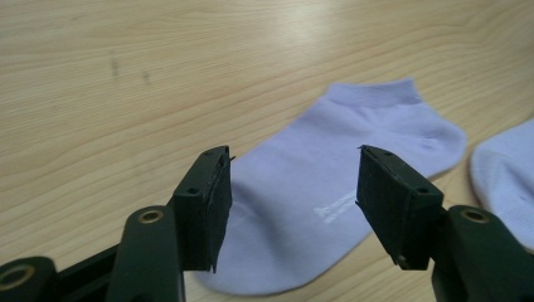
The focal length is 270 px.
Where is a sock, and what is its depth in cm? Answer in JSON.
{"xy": [297, 223], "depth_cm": 14.6}
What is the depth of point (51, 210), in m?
0.152
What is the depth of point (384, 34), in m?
0.243
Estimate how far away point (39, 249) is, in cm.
14.1
